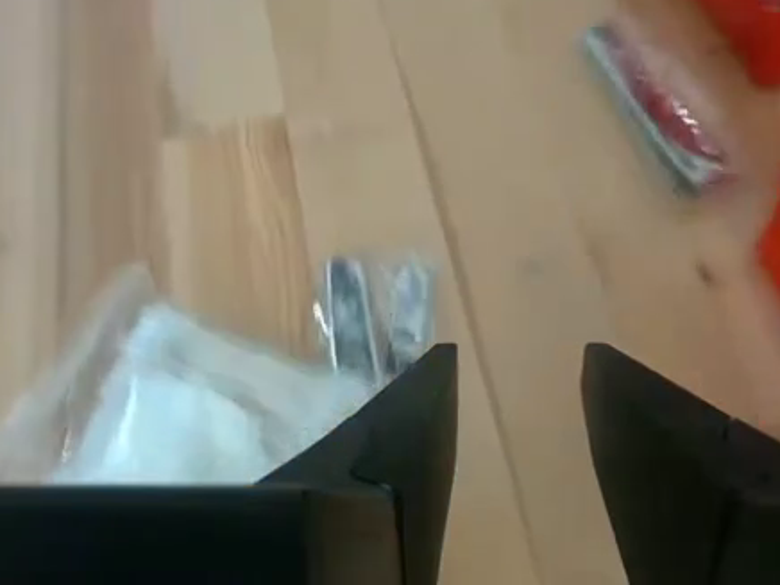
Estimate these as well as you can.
(1) Which way, and how far, should the hand shift sideways to be centered on the silvery sachet? No need to be exact. Tell me briefly.
Solution: From here, 4 cm left.
(2) How should I move — left/right, up/down — so the gripper aims at the pinkish tube? No need to be exact. Tell me briefly.
Solution: Just 5 cm right and 4 cm up.
(3) How much space is there between your fingertips and the white packet? No need to be exact. Tell me briefly.
Solution: I estimate 11 cm.
(4) How far must you still advance to be level with the pinkish tube? No need to be exact. Tell me briefly.
Solution: 11 cm forward.
(5) With 5 cm more along my pointing direction, would I still be short of the silvery sachet?
Solution: yes
